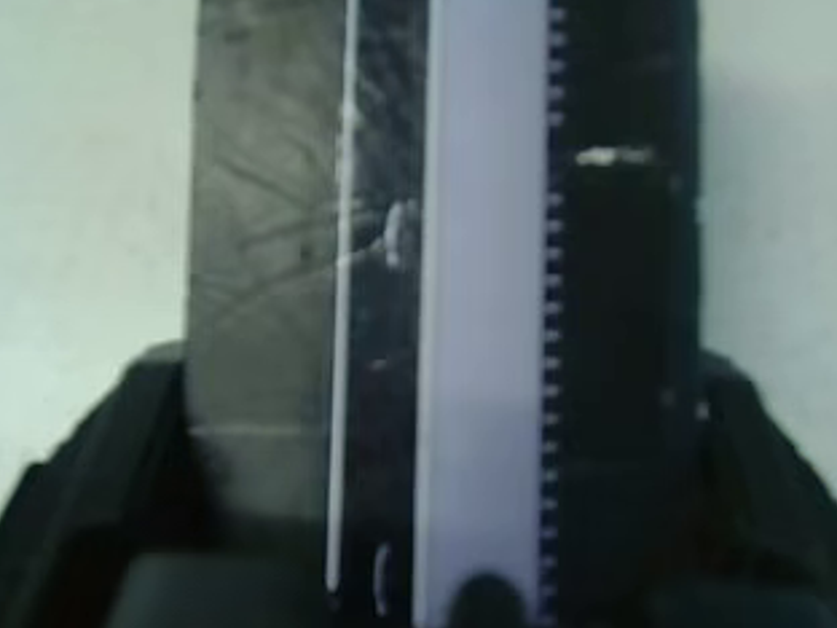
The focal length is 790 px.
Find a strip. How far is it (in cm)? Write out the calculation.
Position in the image: (489, 237)
Edge pixels: (423, 234), (547, 236)
Span in pixels = sqrt((547 - 423)^2 + (236 - 234)^2) = 124 px
Real span ≈ 1.4 cm
Depth = focal length * real span / span in pixels = 790 * 1.4 / 124 = 8.9 cm
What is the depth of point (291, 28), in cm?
8.9
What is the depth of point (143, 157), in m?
0.12
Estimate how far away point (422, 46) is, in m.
0.09
